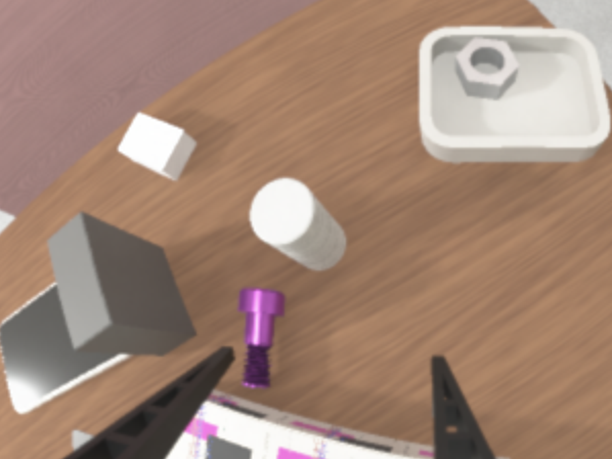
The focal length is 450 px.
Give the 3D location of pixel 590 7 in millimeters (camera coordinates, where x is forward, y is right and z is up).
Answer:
(1200, 934, 784)

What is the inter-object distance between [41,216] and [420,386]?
308 millimetres

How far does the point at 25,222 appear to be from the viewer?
33.4 centimetres

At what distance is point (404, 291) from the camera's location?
230 mm

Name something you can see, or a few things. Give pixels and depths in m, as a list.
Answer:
- bolt [258,332]: 0.227 m
- tray [529,105]: 0.231 m
- nut [486,56]: 0.240 m
- cylinder [297,224]: 0.189 m
- block [158,146]: 0.281 m
- box [117,289]: 0.208 m

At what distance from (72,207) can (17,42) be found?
0.37 m

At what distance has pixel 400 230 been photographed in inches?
9.40

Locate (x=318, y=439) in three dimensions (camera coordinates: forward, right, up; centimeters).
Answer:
(19.2, 0.2, -9.5)

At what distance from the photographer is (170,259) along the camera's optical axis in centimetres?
27.8

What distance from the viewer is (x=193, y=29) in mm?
639

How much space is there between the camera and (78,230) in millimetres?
208

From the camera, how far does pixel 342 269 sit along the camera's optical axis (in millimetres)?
243

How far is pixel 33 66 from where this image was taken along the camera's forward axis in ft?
1.80
